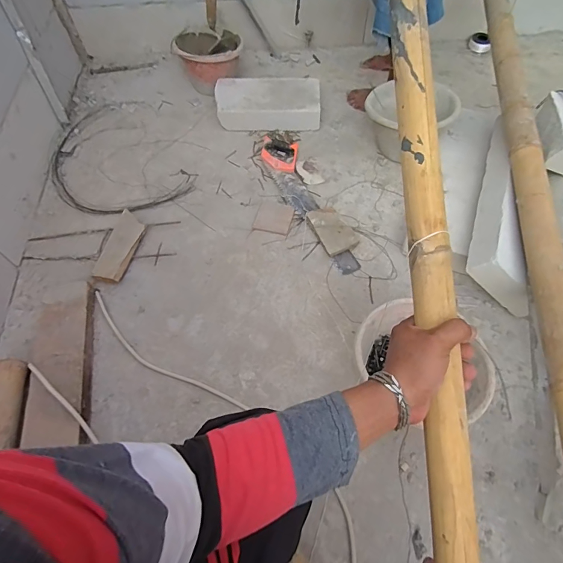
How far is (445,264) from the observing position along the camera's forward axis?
0.386 meters

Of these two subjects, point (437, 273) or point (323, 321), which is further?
point (323, 321)

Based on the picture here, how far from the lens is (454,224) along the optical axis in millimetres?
928

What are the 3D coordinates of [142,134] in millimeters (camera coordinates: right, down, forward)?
(-453, -483, 1236)

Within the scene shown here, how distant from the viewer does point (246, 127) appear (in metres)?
1.235

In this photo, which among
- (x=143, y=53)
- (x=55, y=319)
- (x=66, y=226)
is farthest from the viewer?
(x=143, y=53)

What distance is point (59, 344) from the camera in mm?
814

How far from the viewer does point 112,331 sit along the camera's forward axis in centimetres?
88.7

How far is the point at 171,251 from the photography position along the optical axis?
3.270 ft

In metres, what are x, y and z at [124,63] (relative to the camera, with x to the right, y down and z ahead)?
(-0.601, -0.841, 1.451)

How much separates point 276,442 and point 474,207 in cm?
82.6

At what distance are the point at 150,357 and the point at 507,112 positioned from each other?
105.1cm

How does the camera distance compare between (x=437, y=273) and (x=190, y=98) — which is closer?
(x=437, y=273)

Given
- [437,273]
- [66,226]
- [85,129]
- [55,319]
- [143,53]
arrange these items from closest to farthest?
[437,273] → [55,319] → [66,226] → [85,129] → [143,53]

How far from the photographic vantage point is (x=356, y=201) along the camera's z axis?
1078mm

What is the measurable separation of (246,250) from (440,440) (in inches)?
28.24

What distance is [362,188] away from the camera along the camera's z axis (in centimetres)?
110.4

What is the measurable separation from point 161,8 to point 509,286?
144.1 centimetres

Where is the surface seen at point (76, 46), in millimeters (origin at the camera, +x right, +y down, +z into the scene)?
(-743, -857, 1377)

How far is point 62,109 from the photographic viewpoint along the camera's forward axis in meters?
1.197

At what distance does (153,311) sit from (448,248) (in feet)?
2.346

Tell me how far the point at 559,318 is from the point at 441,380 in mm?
449

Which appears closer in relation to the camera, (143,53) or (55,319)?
(55,319)
